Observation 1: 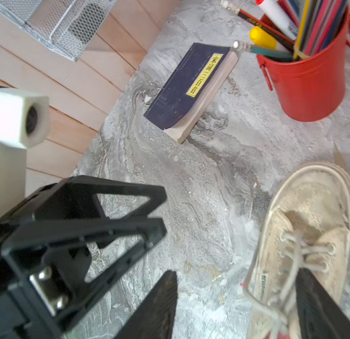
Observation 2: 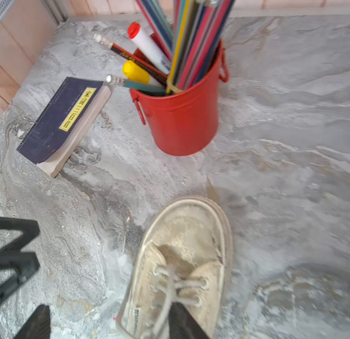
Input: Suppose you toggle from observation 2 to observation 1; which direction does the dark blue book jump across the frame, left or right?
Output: right
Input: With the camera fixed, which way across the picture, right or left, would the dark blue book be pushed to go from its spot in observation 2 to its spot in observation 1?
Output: right
